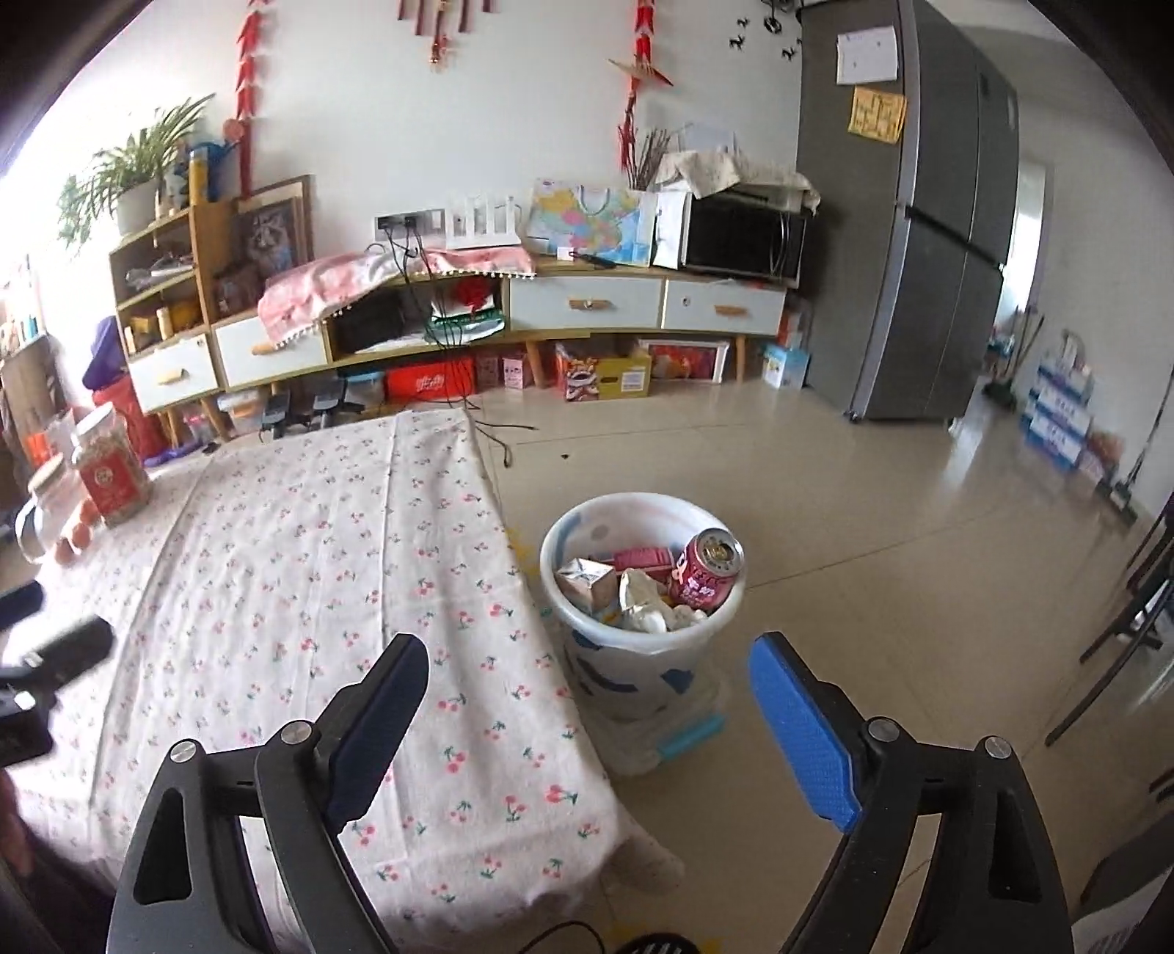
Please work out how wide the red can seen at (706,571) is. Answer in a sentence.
A gripper closing on the red can seen at (706,571) needs an opening of about 5.4cm.

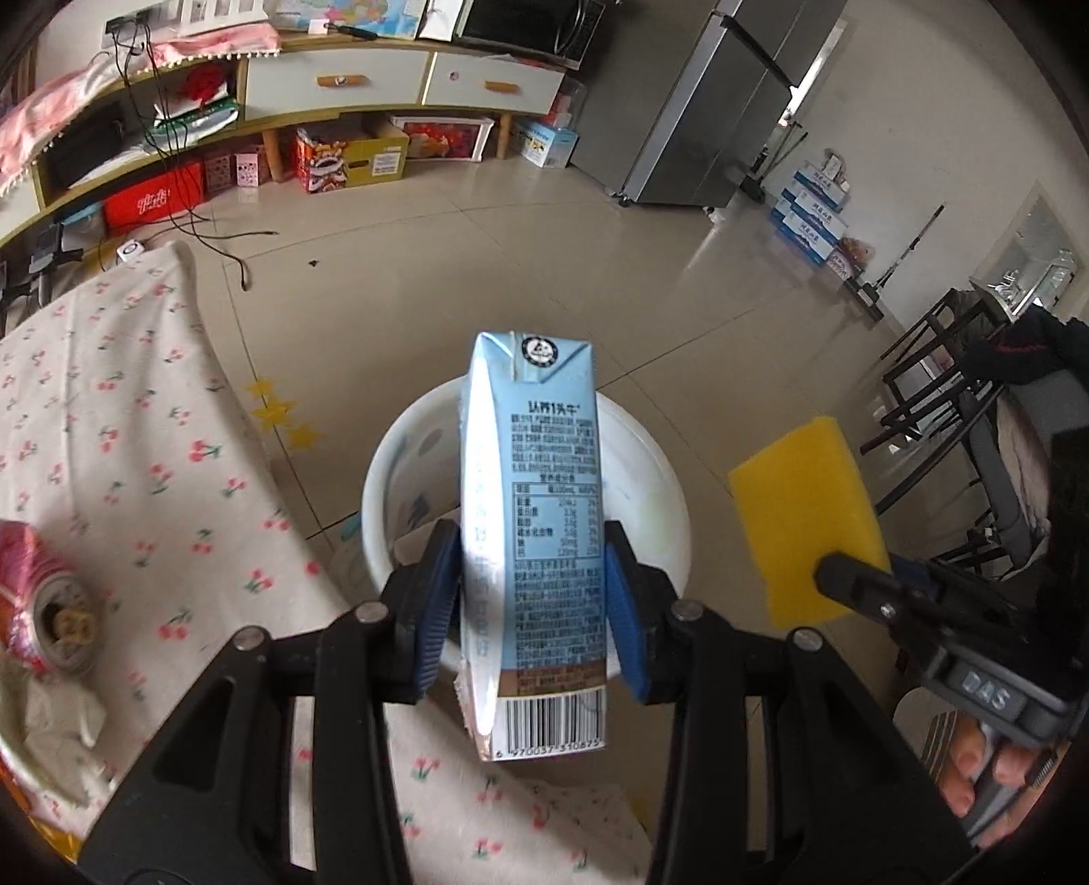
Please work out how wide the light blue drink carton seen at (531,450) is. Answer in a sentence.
A gripper closing on the light blue drink carton seen at (531,450) needs an opening of about 3.5cm.

